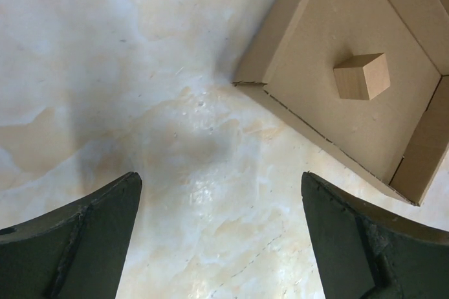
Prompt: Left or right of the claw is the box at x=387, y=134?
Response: Right

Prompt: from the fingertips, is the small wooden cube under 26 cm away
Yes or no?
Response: Yes

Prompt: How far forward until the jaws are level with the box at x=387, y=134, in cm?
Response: 8.7 cm

